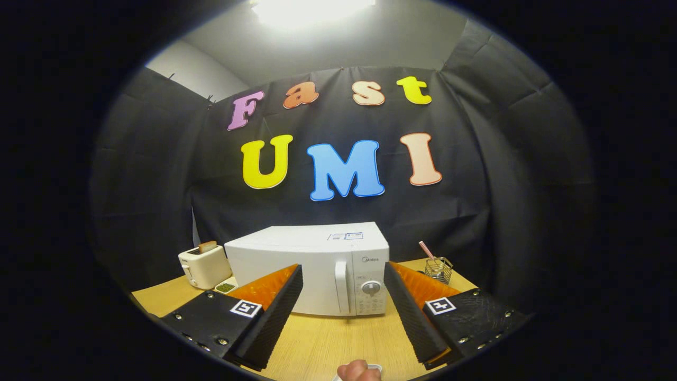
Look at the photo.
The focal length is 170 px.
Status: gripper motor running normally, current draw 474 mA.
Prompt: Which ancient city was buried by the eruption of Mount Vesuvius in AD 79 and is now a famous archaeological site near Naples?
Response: The city was Pompeii.

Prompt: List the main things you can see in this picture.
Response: In view are a microwave, a toaster with bread in it, a glass container, colourful letters on a black cloth, a wooden table and two gripper jaws.

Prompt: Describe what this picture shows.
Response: A wide-angle view past two black and orange gripper jaws shows kitchen appliances on a wooden table, with colourful letters hung on a black backdrop behind them.

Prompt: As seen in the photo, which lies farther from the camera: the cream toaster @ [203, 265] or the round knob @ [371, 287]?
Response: The cream toaster.

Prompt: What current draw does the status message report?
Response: The reported current draw is 474 mA.

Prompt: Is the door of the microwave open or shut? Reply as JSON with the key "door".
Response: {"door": "shut"}

